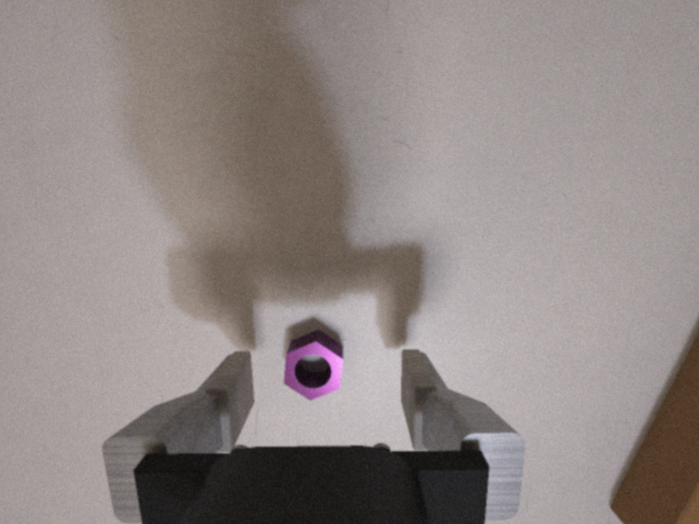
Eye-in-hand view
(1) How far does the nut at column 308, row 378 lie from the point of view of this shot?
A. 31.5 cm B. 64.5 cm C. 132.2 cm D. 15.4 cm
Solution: D.
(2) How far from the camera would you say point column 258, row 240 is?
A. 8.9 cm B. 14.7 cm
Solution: B.
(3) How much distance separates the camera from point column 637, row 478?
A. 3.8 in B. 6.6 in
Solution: B.
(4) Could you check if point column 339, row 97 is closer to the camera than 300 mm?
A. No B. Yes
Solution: B.
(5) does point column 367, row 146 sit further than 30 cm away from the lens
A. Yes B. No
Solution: B.
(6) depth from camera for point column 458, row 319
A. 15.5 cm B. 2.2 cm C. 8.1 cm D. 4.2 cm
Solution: A.
